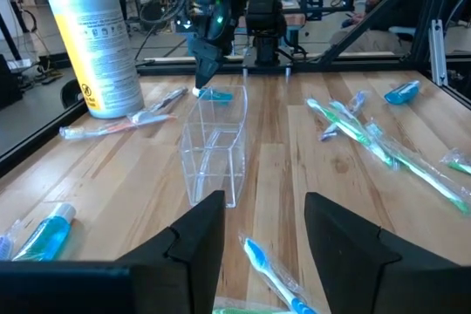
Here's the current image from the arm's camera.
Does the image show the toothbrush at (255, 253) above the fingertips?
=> No.
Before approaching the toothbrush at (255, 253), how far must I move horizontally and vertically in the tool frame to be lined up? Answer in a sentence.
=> To line the gripper up with the toothbrush at (255, 253) in its own frame, it should move 0.4 centimetres to the right and 10.8 centimetres down.
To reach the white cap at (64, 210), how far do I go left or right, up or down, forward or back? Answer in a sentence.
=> Head 20.9 centimetres to the left, 10.7 centimetres down and 18.1 centimetres forward.
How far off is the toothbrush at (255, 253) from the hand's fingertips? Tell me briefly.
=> 15.5 centimetres away.
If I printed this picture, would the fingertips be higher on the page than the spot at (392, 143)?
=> No.
